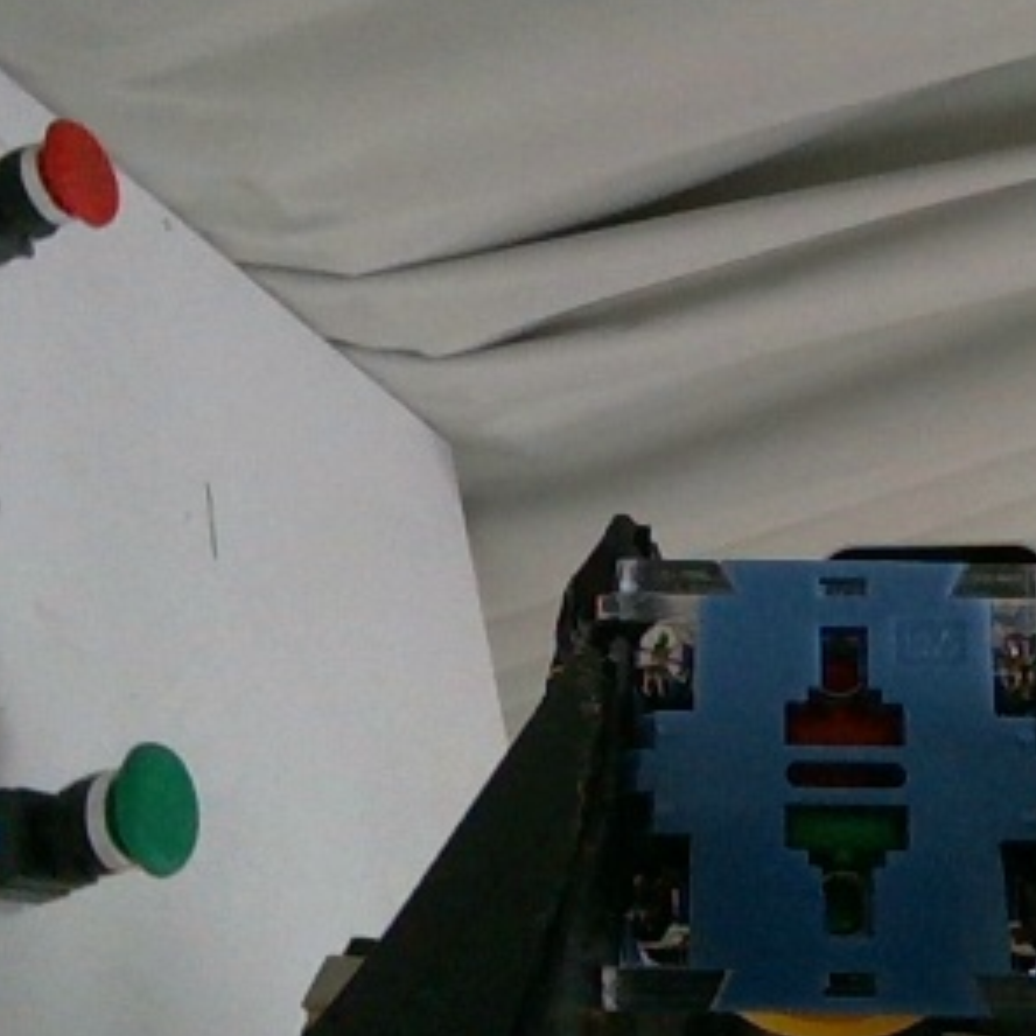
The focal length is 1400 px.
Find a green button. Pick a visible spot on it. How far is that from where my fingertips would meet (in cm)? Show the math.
Where the fingertips would meet: pixel (813, 657), depth ≈ 10.2 cm
Green button: pixel (148, 799), depth ≈ 39.4 cm
Forward = object depth − fingertip depth = 39.4 − 10.2 = 29.2 cm
Right of the fingertips ≈ -16.3 cm
Down from the fingertips ≈ 10.3 cm
Straight-line distance = √(forward² + right² + down²) = √(29.2² + (-16.3)² + 10.3²) = 35.0 cm
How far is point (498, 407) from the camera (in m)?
0.95
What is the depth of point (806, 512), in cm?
110.2
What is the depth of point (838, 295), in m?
0.84
